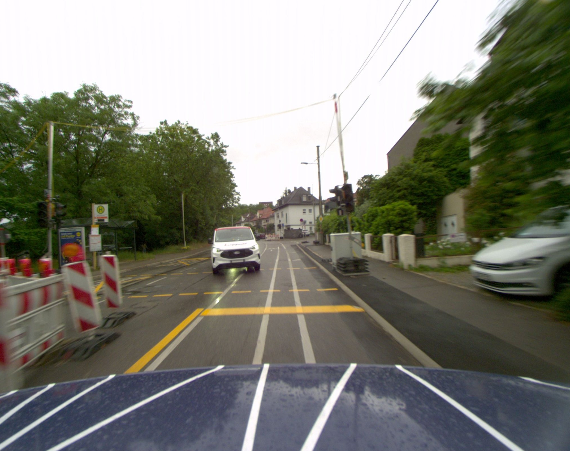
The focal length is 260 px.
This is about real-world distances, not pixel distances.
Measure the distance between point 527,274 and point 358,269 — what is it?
4.02 meters

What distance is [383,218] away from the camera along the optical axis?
11.6m

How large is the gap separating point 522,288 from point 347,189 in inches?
193

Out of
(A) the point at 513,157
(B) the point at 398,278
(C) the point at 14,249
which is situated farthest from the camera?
(C) the point at 14,249

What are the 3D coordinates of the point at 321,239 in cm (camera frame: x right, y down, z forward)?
(341, 141, 2485)

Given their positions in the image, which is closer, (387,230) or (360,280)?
(360,280)

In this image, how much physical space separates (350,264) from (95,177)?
19858 mm

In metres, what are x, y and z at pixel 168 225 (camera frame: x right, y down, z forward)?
(-14.66, 0.02, 31.36)

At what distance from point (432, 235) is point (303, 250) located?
11565 mm

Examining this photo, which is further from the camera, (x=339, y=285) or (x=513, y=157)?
(x=339, y=285)

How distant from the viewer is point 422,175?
55.0 feet

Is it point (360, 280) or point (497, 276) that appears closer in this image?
point (497, 276)

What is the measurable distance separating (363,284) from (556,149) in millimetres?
5453

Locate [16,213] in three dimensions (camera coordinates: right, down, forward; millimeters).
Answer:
(-14046, -651, 12505)

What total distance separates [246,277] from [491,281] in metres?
7.05

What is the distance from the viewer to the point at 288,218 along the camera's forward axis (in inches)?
2349

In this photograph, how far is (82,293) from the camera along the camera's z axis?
353 centimetres

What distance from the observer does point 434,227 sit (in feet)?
77.3

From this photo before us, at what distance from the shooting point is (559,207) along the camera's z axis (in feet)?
13.7

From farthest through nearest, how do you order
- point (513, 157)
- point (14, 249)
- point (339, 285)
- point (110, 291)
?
1. point (14, 249)
2. point (339, 285)
3. point (110, 291)
4. point (513, 157)

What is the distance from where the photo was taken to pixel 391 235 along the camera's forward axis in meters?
11.2

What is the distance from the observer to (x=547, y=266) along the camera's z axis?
4.49 metres

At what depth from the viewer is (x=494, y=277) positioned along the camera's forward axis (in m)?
5.15
